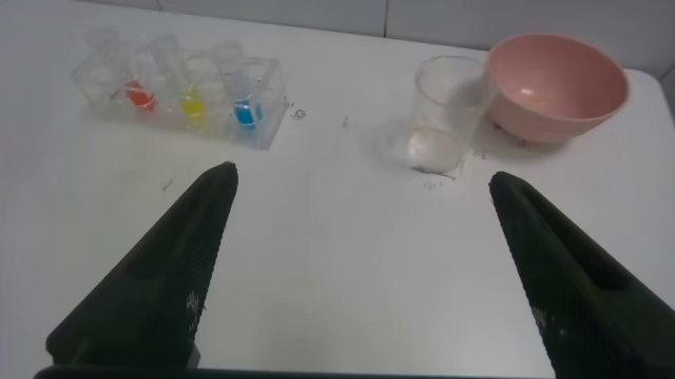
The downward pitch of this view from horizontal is 57°.
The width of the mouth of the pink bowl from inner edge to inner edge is 142 mm.
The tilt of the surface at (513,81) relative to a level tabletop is 54°.
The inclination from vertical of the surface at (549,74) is 32°.
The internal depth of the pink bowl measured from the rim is 66 mm.
